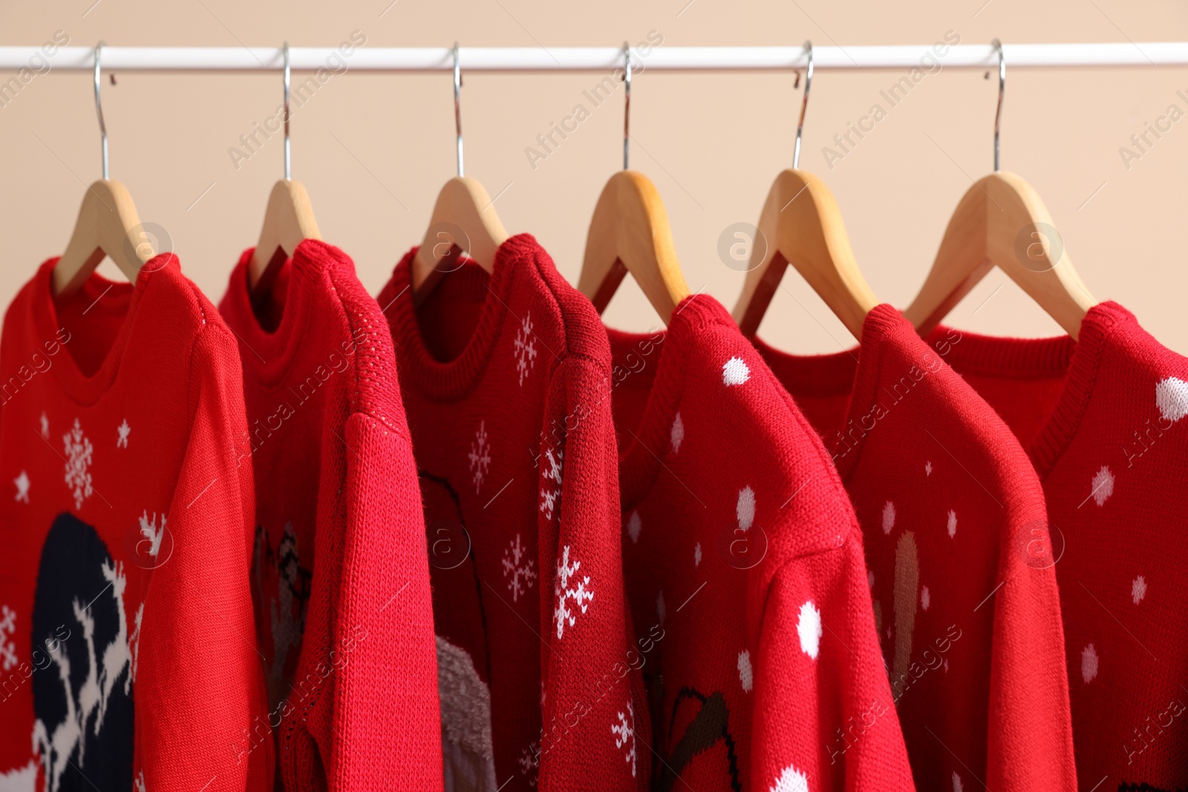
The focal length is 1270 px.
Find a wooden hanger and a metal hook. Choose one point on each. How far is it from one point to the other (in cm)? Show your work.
Wooden hanger: pixel (803, 246), depth ≈ 87.7 cm
Metal hook: pixel (286, 118), depth ≈ 84.8 cm
Offset across the image ≈ 35.9 cm
Depth offset = 87.7 − 84.8 = 2.9 cm
Straight-line distance = √(offset across the image² + depth offset²) = √(35.9² + 2.9²) = 36.0 cm
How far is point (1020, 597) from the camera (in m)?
0.656
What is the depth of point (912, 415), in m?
0.749
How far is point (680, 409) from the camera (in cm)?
76.0
